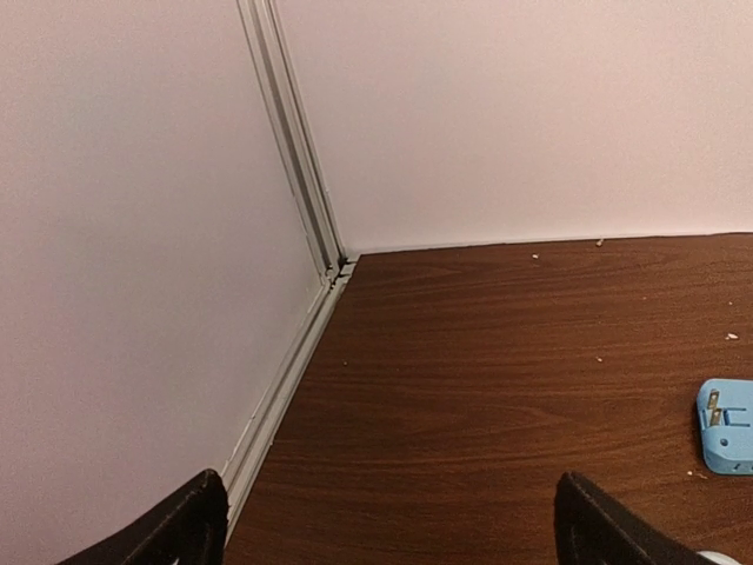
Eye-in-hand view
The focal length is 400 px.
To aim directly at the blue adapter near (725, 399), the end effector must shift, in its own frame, down.
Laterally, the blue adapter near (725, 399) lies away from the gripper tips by 21.4 centimeters right.
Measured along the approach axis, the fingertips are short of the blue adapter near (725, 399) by 7.8 centimeters.
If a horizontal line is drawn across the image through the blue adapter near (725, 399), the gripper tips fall below it.
